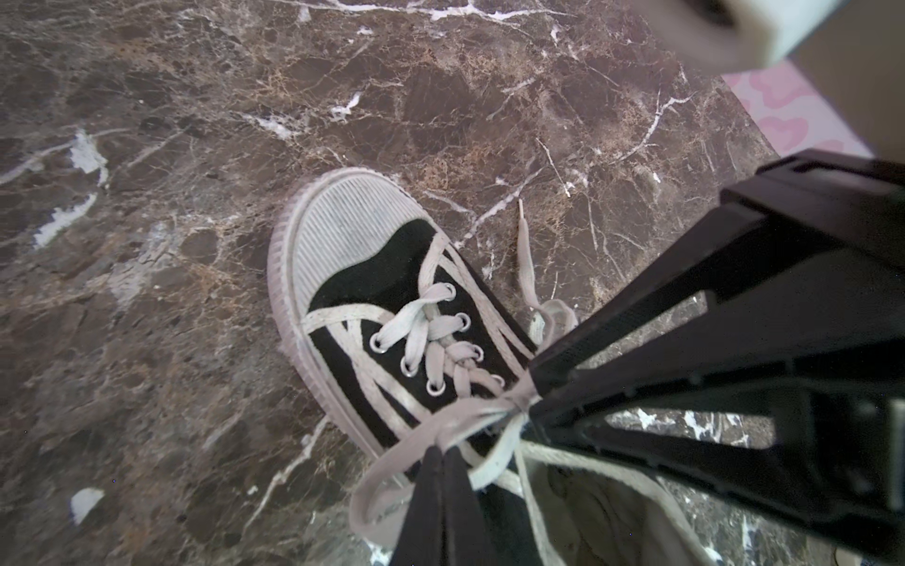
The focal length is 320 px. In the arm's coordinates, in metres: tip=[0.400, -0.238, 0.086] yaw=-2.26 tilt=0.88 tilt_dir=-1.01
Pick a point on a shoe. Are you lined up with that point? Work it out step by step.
Shoe: pixel (410, 352)
Spot straight below the gripper: (413, 456)
Gap right in the picture ≈ 0.001 m
Gap up in the picture ≈ 0.036 m
Picture right, in the arm's axes = (cos(yaw), sin(yaw)) = (cos(-2.26), sin(-2.26)) = (-0.636, -0.772)
Picture up, in the arm's axes = (-sin(yaw), cos(yaw)) = (0.772, -0.636)
Move = gap right × picture right + gap up × picture up = 0.001 × (-0.636, -0.772) + 0.036 × (0.772, -0.636) = (0.027, -0.024) m
Target = tip + move = (0.400, -0.238) + (0.027, -0.024) = (0.427, -0.262) m
Distance to move = √(0.027² + (-0.024)²) = 0.036 m
Lined up (within 0.02 m)? 0.036 ≥ 0.02, so no
